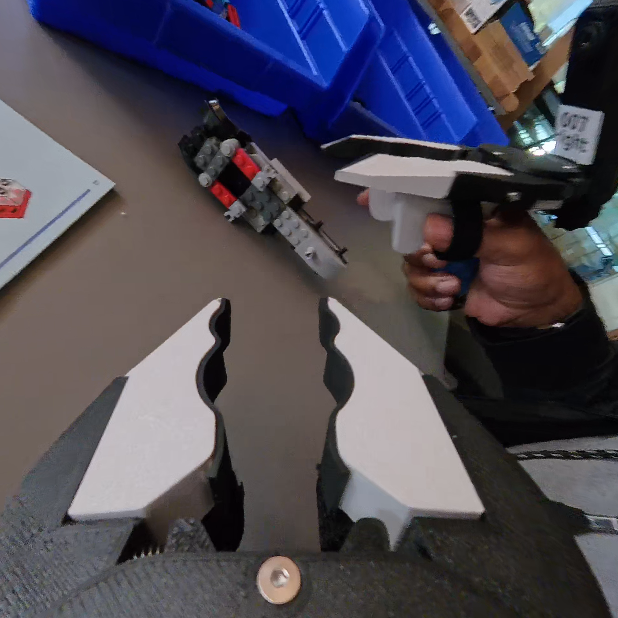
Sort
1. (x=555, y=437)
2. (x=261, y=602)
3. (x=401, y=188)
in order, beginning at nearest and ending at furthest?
(x=261, y=602) → (x=401, y=188) → (x=555, y=437)

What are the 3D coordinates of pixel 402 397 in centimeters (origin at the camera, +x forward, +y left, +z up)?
(8.7, -2.2, -2.2)

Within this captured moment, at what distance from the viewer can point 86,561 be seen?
49 millimetres

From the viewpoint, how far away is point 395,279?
36.3cm

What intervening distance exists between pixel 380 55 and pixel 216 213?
0.426m

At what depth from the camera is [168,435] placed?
0.072 meters

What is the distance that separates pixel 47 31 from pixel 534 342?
40.9 centimetres

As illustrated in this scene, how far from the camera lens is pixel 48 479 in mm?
61

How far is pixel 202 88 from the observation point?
283 millimetres

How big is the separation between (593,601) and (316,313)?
205 mm

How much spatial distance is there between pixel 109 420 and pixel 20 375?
70mm

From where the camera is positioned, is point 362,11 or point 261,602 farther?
point 362,11

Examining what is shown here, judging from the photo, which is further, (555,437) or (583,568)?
(555,437)

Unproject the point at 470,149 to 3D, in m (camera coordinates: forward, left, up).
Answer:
(0.283, -0.115, 0.113)

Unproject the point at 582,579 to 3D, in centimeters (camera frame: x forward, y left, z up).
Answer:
(5.4, -4.1, -4.1)

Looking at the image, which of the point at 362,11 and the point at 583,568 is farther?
the point at 362,11

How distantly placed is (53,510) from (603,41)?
320 mm

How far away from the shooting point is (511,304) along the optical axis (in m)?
0.286

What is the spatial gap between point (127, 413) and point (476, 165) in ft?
0.787

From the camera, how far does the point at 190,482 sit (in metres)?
0.063

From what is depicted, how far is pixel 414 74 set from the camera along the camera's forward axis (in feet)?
1.612

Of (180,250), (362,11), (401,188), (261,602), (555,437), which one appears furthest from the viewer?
(555,437)

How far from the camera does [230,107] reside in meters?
0.300
